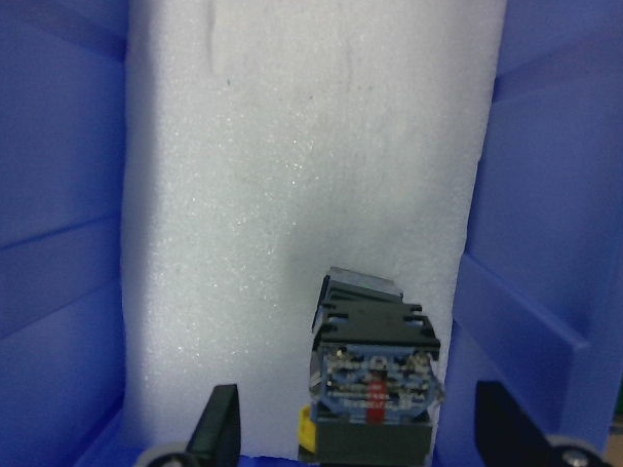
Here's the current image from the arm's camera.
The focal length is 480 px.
Q1. Would pixel (613, 312) be farther from the viewpoint than pixel (289, 33)? Yes or no?
A1. no

Q2. Find the distance between pixel (419, 203) and the camera. Roughly is fine. Reply in plain English.
A2. The camera is 23 cm from pixel (419, 203).

Q3. 30 cm: is pixel (550, 139) farther than that from the camera? Yes or no?
A3. no

